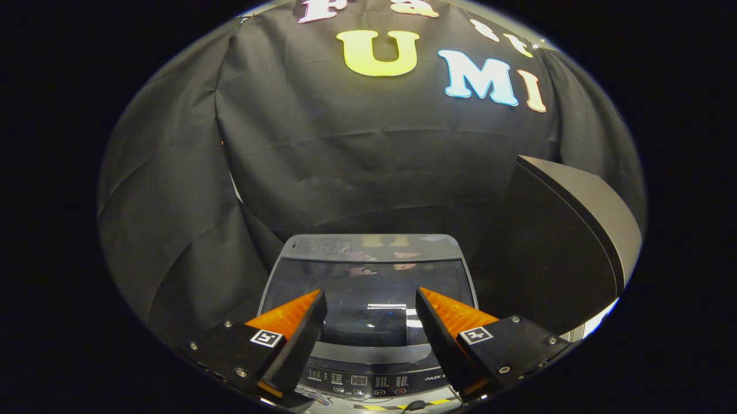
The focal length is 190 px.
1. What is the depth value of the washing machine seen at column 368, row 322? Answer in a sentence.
It's about 24.2 cm away.
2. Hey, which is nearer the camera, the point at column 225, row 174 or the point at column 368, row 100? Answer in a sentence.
I'd say the point at column 225, row 174.
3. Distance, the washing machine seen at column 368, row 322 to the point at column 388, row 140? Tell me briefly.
About 66.5 cm.
